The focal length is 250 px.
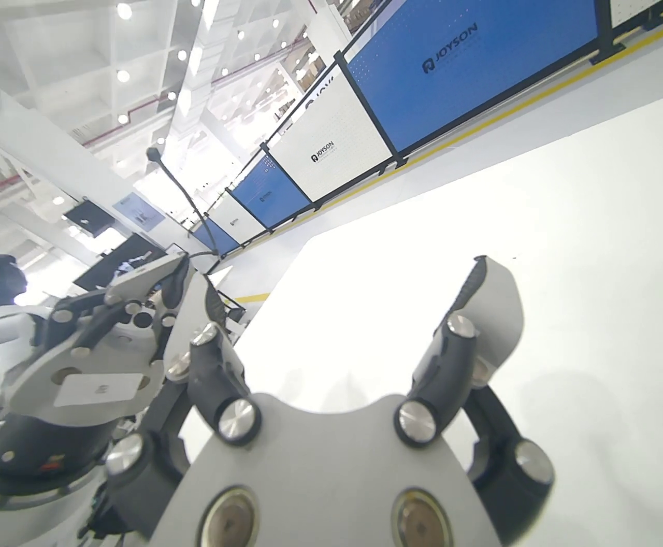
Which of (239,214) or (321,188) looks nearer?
(321,188)

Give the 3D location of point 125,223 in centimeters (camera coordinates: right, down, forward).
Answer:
(-389.9, -68.6, 425.8)

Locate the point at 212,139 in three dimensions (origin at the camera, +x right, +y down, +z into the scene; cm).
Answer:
(-364.6, -359.7, 686.5)

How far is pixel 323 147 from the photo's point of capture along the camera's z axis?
2.557 m

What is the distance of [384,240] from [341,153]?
237.0cm

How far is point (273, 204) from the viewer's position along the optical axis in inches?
135.54

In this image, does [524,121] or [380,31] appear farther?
[380,31]

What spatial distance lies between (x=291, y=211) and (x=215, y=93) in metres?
5.843

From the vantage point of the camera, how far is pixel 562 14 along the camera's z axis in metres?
1.394

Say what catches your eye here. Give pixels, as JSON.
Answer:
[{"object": "zip tie", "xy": [181, 188]}]

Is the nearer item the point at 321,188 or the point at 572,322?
the point at 572,322

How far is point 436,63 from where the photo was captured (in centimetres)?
176.0

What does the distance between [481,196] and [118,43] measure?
8015 millimetres

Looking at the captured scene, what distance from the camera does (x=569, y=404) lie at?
0.162 meters

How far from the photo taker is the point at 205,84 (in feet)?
21.101

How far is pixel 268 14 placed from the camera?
6.564 meters

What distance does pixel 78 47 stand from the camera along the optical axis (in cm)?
456.8

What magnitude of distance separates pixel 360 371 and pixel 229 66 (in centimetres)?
912.3
